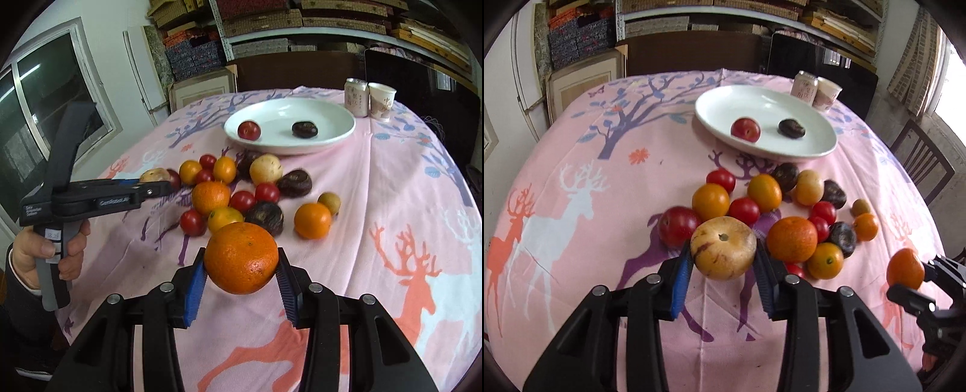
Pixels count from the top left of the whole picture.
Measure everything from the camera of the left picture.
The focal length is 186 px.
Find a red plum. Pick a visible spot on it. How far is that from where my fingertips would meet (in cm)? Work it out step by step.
Where the fingertips would meet: at (243, 256), depth ≈ 12.9 cm
Red plum: at (249, 131), depth ≈ 29.9 cm
Forward = object depth - fingertip depth = 29.9 - 12.9 = 17.0 cm
Right of the fingertips ≈ 1.1 cm
Down from the fingertips ≈ -16.4 cm
Distance = sqrt(forward^2 + right^2 + down^2) = sqrt(17.0^2 + 1.1^2 + (-16.4)^2) = 23.6 cm
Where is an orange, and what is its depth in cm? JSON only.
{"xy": [241, 258], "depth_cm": 9.7}
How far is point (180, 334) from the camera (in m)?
0.133
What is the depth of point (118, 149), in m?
1.125
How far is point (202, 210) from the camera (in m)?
0.209
